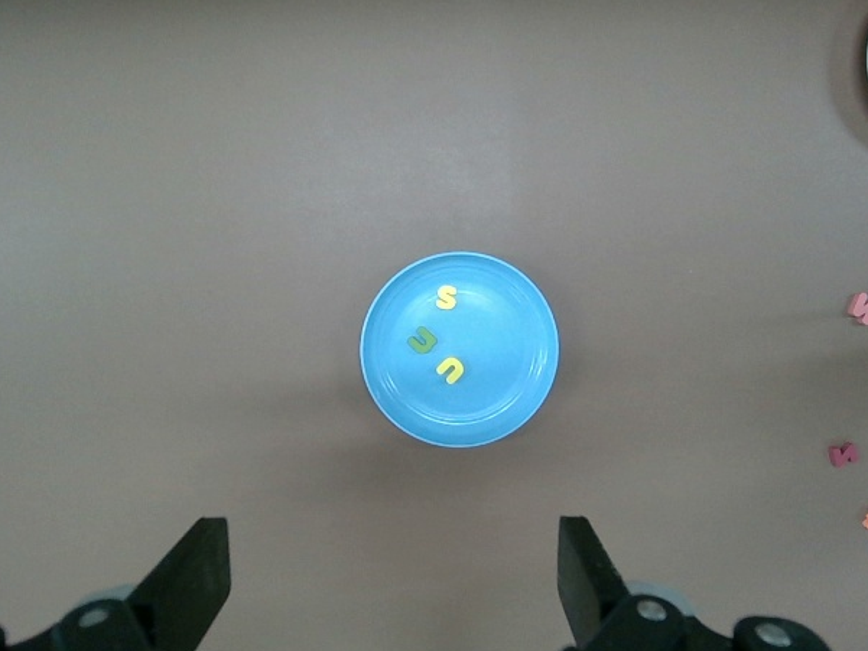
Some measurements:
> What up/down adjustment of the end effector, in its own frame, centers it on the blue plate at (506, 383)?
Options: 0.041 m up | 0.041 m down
0.041 m down
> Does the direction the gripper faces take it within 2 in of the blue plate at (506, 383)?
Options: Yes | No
No
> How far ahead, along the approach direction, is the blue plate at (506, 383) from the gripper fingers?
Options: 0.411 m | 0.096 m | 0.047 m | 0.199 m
0.411 m
